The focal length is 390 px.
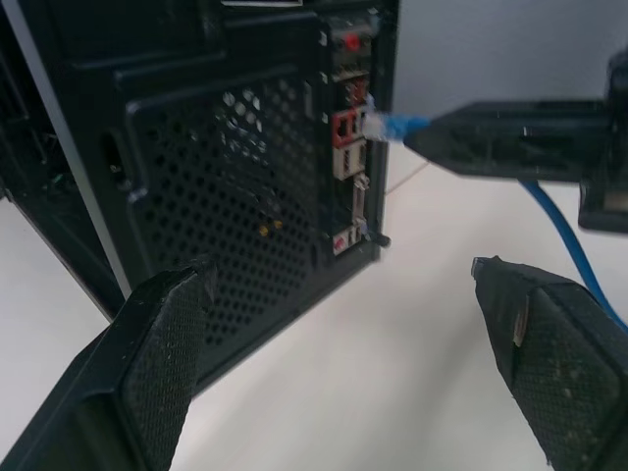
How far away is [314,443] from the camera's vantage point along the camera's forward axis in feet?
0.662

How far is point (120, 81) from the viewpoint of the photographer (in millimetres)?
131

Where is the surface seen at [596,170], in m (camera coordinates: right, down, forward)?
(0.092, -0.022, 0.125)

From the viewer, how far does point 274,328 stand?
25.6 centimetres

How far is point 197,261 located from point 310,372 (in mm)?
166

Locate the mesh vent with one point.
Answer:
(235, 195)

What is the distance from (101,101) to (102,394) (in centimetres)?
10.9

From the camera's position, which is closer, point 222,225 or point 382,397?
point 222,225

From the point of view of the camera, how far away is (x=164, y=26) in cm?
13.4

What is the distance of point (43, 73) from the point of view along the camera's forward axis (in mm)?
115

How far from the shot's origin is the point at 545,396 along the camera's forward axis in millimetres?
70

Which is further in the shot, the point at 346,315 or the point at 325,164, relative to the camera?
the point at 346,315

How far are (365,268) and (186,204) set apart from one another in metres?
0.184

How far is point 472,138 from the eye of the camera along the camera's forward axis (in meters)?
0.146

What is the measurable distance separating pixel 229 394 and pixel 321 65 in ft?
0.634

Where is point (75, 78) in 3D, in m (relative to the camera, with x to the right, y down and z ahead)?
(-0.076, -0.051, 0.120)

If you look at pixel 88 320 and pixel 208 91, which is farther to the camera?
pixel 88 320

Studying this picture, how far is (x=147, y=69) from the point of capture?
0.136 meters
